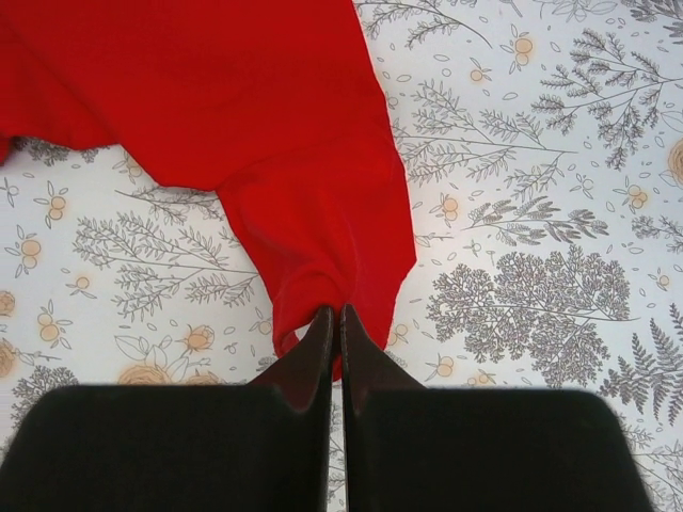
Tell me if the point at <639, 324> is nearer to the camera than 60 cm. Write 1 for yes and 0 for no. 1
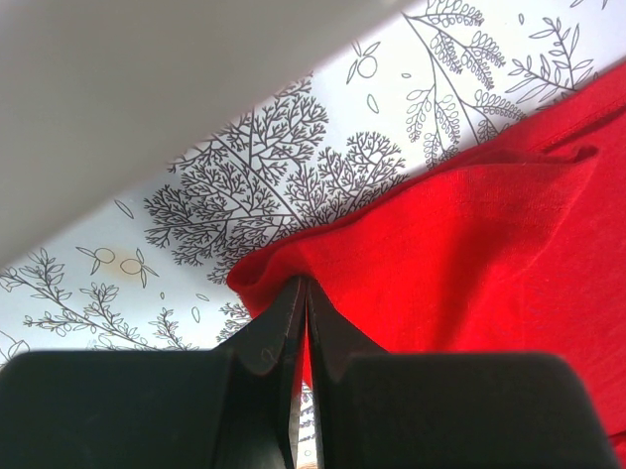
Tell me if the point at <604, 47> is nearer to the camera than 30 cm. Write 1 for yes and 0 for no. 1
